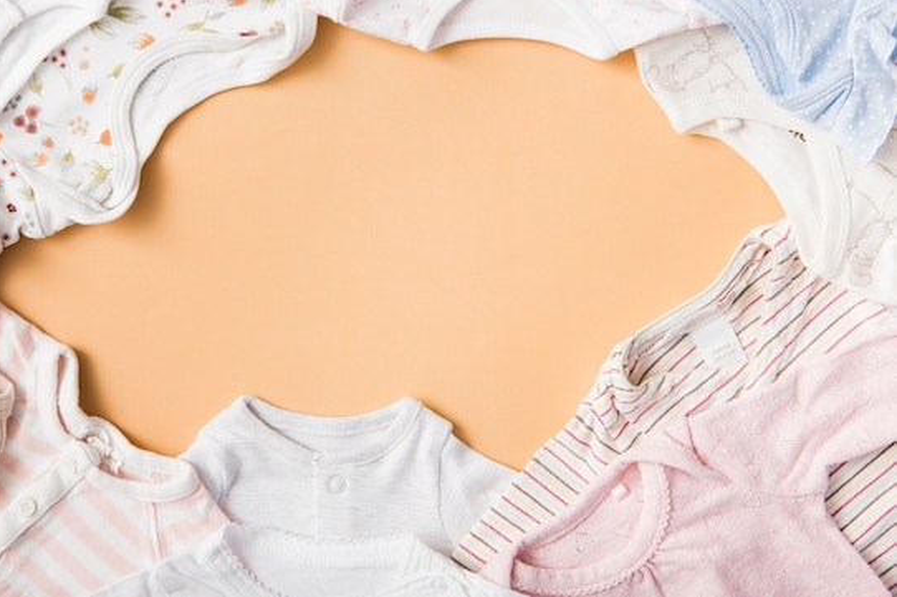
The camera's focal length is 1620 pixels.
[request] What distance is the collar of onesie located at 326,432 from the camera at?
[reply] 98.8 cm.
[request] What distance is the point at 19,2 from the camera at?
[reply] 96.2 cm.
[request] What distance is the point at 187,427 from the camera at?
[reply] 100.6 cm.
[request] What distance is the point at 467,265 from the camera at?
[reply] 98.6 cm.
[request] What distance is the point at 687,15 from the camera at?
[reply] 93.9 cm.
